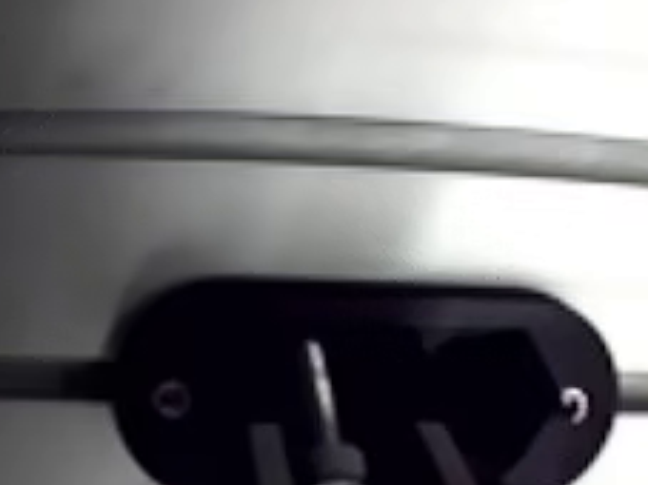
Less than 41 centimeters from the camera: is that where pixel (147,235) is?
yes
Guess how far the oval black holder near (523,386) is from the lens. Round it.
about 21 centimeters
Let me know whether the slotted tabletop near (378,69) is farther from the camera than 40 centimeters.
no
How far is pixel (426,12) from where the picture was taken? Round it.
about 21 centimeters
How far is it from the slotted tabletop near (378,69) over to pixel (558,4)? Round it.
about 4 centimeters
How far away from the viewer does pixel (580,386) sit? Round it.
about 22 centimeters
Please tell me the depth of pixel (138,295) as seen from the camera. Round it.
about 21 centimeters
